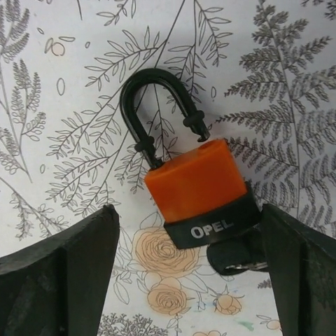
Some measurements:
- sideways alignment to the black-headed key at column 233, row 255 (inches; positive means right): 1
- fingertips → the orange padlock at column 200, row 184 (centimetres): 2
